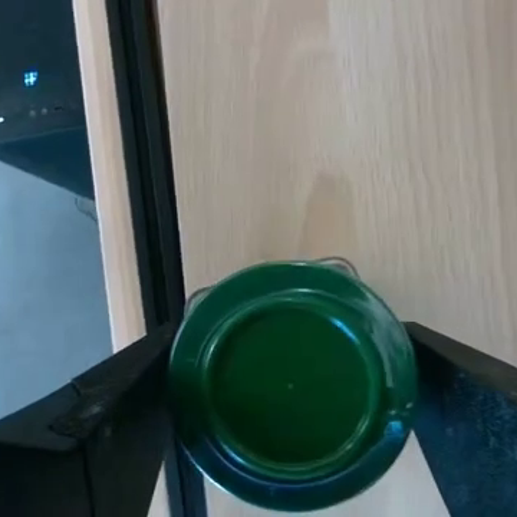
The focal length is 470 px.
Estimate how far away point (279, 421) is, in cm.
7.5
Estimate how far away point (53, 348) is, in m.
1.06
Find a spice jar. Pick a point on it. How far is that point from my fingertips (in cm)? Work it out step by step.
Where the fingertips would meet: at (292, 343), depth ≈ 11.0 cm
Spice jar: at (292, 381), depth ≈ 7.5 cm
Ahead = object depth − fingertip depth = 7.5 − 11.0 = -3.5 cm
Right of the fingertips ≈ -0.3 cm
Down from the fingertips ≈ 0.0 cm
Distance = √(ahead² + right² + down²) = √((-3.5)² + (-0.3)² + 0.0²) = 3.5 cm
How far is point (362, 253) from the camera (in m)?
0.18
